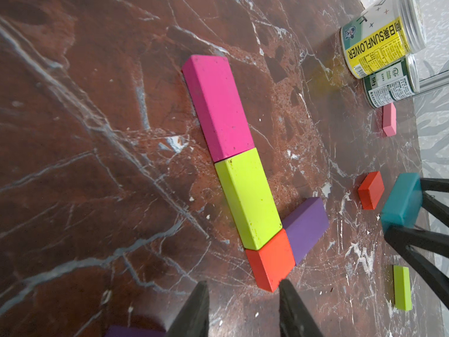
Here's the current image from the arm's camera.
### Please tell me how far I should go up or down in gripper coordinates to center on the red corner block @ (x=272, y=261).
Down 2.3cm.

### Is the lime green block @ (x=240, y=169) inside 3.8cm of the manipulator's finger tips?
Nope.

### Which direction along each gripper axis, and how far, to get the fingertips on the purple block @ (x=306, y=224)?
Right 5.2cm; down 2.1cm; forward 7.1cm.

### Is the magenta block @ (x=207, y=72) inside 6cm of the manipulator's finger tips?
Nope.

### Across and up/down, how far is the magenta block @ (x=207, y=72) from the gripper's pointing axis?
Left 2.3cm; up 8.7cm.

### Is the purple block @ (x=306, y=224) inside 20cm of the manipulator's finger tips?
Yep.

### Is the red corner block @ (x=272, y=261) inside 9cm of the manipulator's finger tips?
Yep.

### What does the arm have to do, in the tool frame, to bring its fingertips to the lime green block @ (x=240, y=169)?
Left 0.2cm; up 3.4cm; forward 5.6cm.

